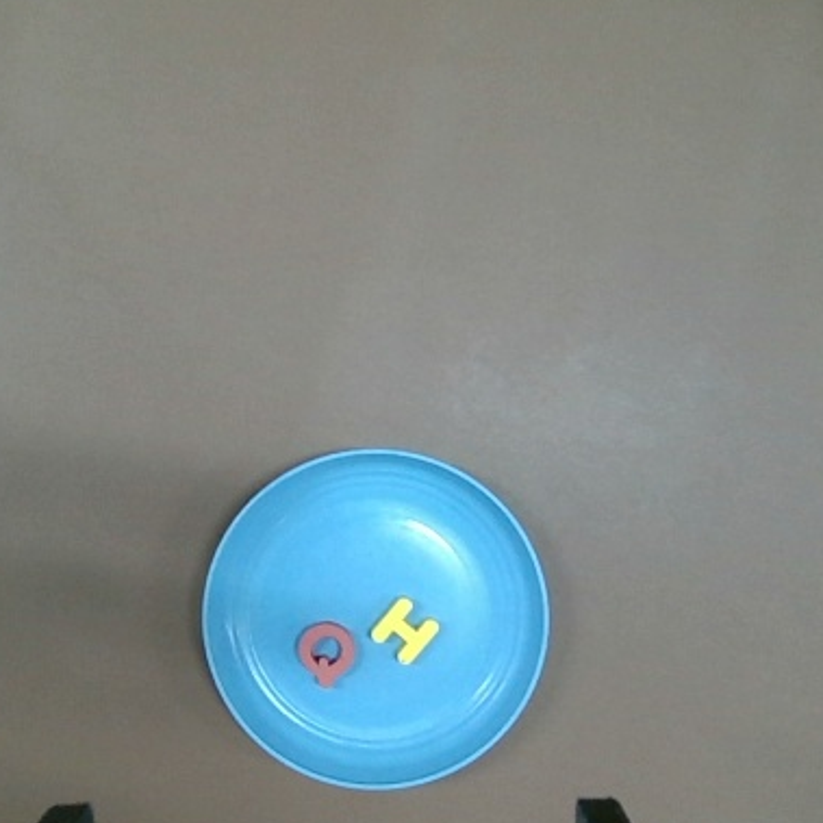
[INFO] camera depth of the small yellow foam letter: 19.3 inches
[INFO] the blue plate physical width: 7.8 inches
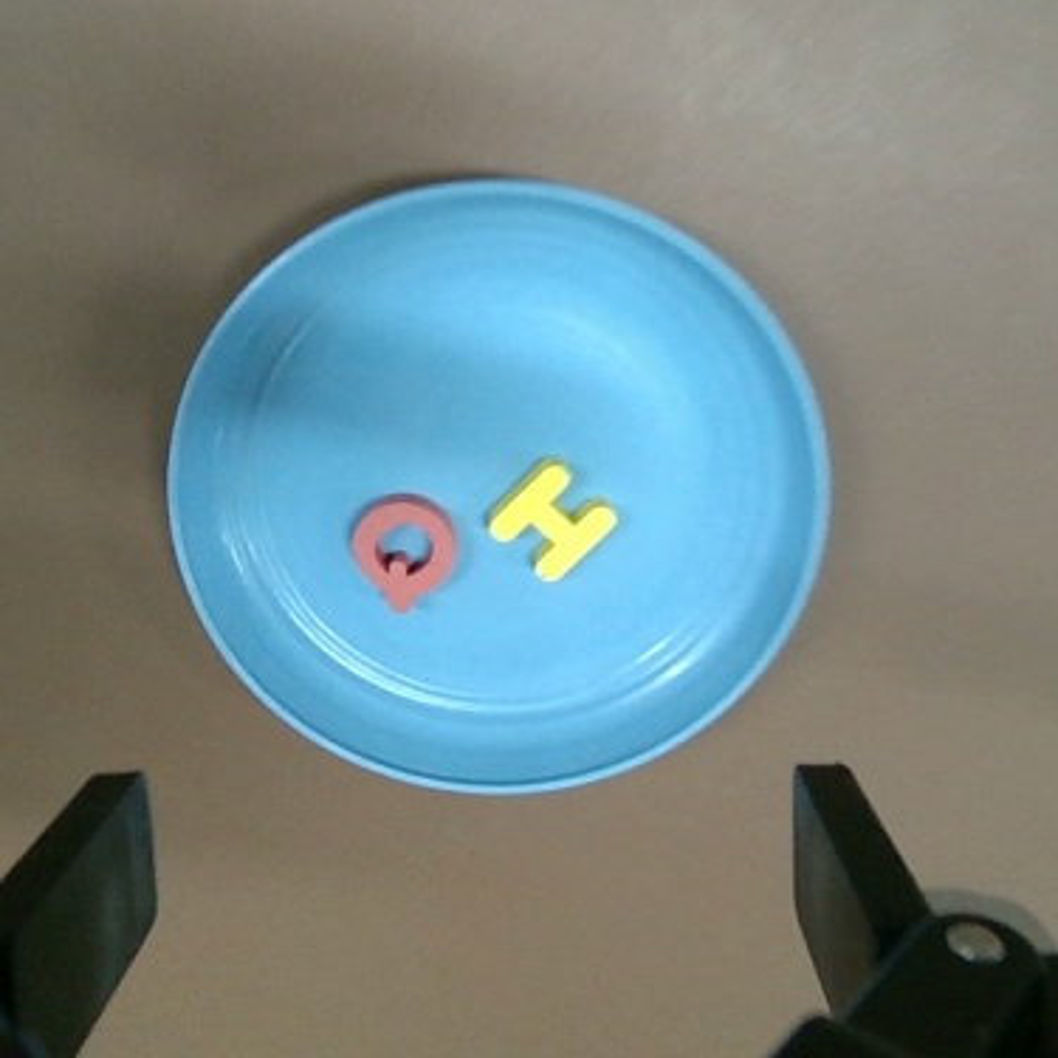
[INFO] camera depth of the blue plate: 13.2 inches
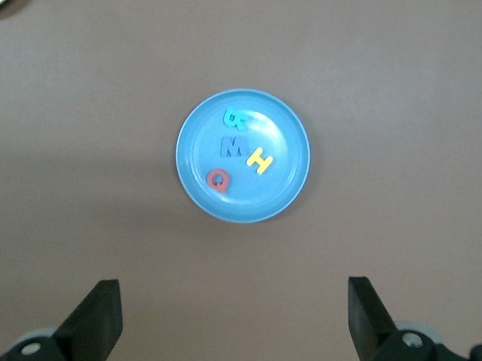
[INFO] camera depth of the blue plate: 23.0 inches
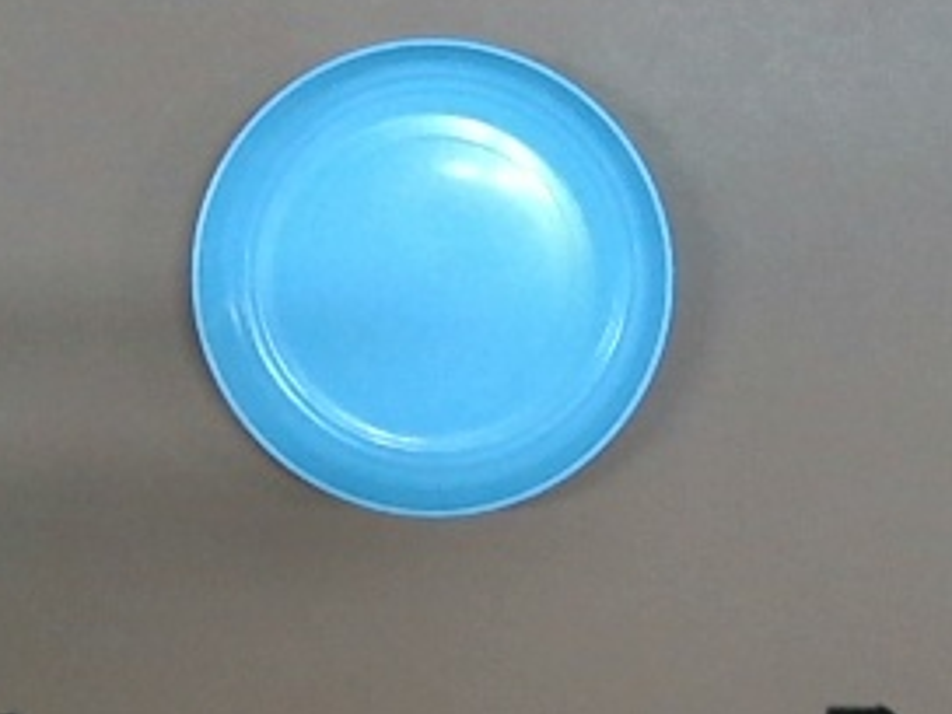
[INFO] camera depth of the blue plate: 22.5 inches
